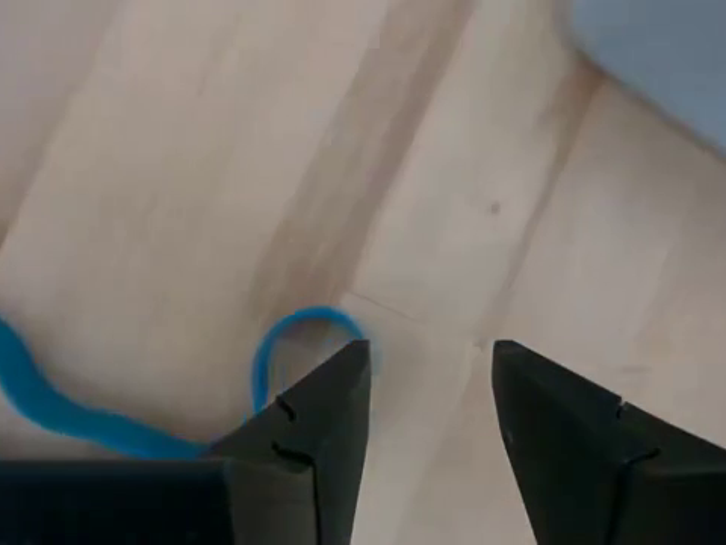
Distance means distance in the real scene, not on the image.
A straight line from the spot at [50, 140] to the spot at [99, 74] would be 23 mm long.
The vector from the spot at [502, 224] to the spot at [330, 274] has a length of 57 mm.
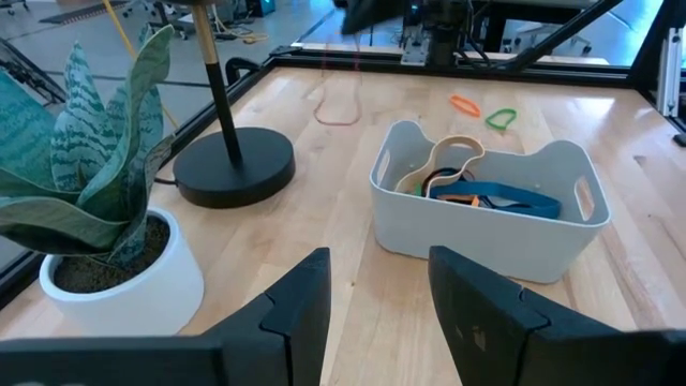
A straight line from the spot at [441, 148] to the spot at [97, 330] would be 359 mm long.
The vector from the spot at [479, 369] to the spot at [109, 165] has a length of 197 mm.
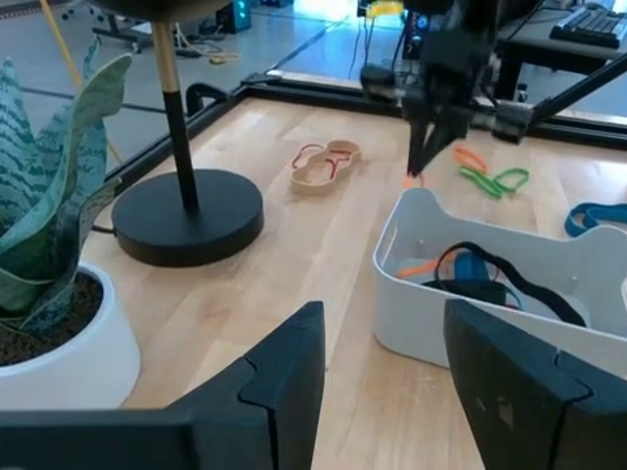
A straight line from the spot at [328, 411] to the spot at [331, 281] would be 134 mm long.
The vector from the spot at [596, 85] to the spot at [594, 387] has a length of 751 mm.
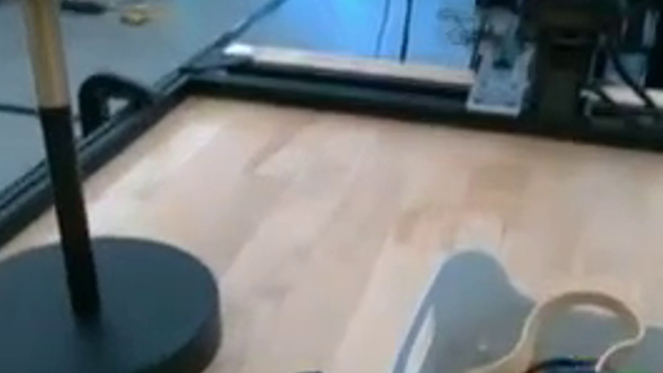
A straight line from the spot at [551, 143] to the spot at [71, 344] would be 482 mm long.
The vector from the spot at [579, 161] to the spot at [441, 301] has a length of 358 mm.
